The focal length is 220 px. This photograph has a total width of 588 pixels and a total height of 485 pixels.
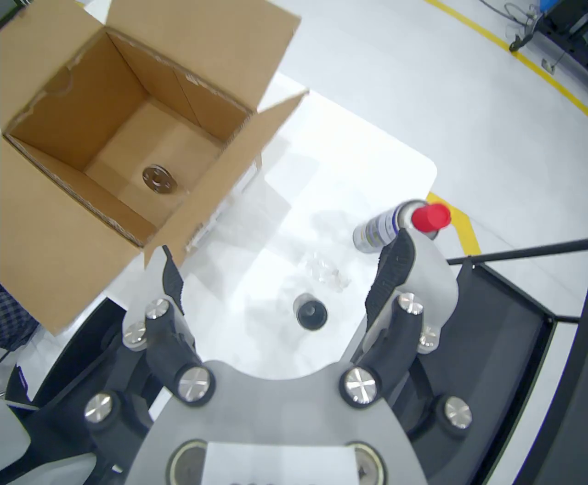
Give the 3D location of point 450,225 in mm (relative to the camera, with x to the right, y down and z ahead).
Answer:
(834, -52, 1058)

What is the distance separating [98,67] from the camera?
347 mm

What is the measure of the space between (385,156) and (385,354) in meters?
0.48

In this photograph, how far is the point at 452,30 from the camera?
4.436 ft

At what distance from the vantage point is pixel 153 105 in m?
0.46

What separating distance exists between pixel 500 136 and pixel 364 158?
141.4cm

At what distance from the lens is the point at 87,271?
24.2cm

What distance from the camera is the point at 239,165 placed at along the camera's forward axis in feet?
0.67

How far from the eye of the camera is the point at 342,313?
0.42m

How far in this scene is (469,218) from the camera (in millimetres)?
1090

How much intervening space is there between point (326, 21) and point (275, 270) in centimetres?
172.9

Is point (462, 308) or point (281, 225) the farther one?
point (462, 308)

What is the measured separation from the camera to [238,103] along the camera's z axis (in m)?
0.29

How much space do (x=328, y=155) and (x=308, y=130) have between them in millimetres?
71

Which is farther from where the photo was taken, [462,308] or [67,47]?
[462,308]

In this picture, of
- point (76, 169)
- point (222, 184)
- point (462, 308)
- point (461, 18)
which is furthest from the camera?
point (461, 18)

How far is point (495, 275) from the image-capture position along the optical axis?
61.5cm

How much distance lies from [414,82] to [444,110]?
0.829 ft

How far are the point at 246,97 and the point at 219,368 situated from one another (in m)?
0.32

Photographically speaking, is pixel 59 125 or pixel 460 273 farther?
pixel 460 273

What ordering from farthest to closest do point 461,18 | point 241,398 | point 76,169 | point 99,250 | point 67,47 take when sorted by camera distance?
point 461,18 > point 76,169 > point 67,47 > point 99,250 > point 241,398

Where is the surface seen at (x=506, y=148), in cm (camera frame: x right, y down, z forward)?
(132.1, -52.1, 117.9)

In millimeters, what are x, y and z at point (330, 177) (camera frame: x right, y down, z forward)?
(94, -121, 453)
